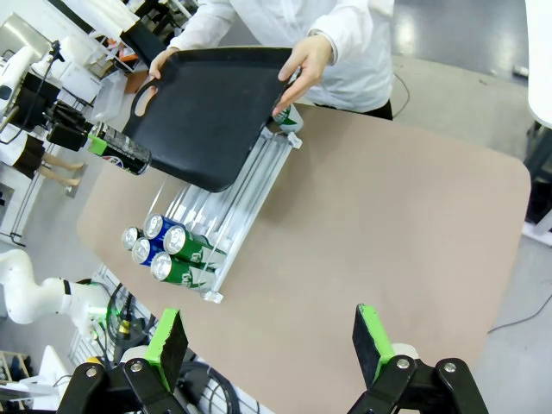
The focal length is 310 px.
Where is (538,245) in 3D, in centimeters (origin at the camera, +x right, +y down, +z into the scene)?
(119.0, 13.6, 106.5)

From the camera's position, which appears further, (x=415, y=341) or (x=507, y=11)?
(x=507, y=11)

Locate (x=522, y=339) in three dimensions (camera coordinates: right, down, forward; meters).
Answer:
(1.062, 0.536, 0.980)

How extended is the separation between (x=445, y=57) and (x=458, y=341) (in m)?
1.762

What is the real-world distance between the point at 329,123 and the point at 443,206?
0.296 m

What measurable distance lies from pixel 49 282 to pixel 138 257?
19.39 inches

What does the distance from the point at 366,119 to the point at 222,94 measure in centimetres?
29.4

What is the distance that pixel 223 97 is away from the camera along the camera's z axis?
56.9cm

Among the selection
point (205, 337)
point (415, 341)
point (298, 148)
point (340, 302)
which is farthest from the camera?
point (298, 148)

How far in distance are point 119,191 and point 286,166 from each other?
0.574m

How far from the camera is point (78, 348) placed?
3.203 feet

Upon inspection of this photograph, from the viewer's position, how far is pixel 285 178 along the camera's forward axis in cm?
64.5

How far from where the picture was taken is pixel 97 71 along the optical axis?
3.232m

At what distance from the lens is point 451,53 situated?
152.1 cm

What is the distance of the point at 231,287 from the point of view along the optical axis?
61.6cm

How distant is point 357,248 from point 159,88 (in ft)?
1.925

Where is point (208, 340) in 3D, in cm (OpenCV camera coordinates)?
(-13.9, 25.5, 59.8)

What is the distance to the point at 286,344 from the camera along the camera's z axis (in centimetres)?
52.8

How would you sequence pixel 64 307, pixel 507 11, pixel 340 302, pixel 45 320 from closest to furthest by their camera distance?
pixel 340 302
pixel 64 307
pixel 507 11
pixel 45 320

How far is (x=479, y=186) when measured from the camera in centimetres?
46.9

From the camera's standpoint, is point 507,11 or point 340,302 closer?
point 340,302

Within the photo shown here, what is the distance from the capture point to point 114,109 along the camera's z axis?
2804 mm

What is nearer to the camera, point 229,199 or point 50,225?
point 229,199
